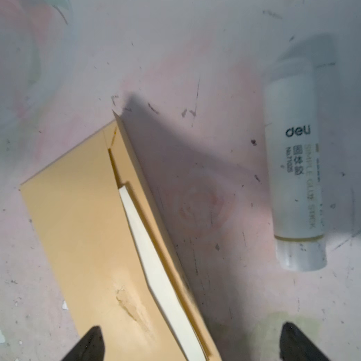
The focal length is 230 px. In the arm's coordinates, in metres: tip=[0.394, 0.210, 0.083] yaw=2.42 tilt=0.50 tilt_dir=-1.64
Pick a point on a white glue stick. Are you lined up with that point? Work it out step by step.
White glue stick: pixel (296, 176)
Spot straight below the gripper: (217, 275)
Error right in the image ≈ 0.044 m
Error up in the image ≈ 0.061 m
Image right, in the arm's axes = (cos(yaw), sin(yaw)) = (cos(2.42), sin(2.42)) = (-0.751, 0.661)
Image up, in the arm's axes = (-sin(yaw), cos(yaw)) = (-0.661, -0.751)
Move = error right · image right + error up · image up = 0.044 · (-0.751, 0.661) + 0.061 · (-0.661, -0.751) = (-0.073, -0.017) m
Goal = tip + move = (0.394, 0.210) + (-0.073, -0.017) = (0.321, 0.193) m
Length of the move = √((-0.073)² + (-0.017)²) = 0.075 m
Lined up (within 0.02 m)? 0.075 ≥ 0.02, so no
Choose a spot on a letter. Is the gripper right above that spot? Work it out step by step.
Letter: pixel (159, 284)
Spot straight below the gripper: (217, 275)
Error right in the image ≈ -0.042 m
Error up in the image ≈ -0.011 m
Image right, in the arm's axes = (cos(yaw), sin(yaw)) = (cos(2.42), sin(2.42)) = (-0.751, 0.661)
Image up, in the arm's axes = (-sin(yaw), cos(yaw)) = (-0.661, -0.751)
Move = error right · image right + error up · image up = -0.042 · (-0.751, 0.661) + (-0.011) · (-0.661, -0.751) = (0.039, -0.020) m
Goal = tip + move = (0.394, 0.210) + (0.039, -0.020) = (0.433, 0.190) m
Length of the move = √(0.039² + (-0.020)²) = 0.044 m
Lined up (within 0.02 m)? 0.044 ≥ 0.02, so no
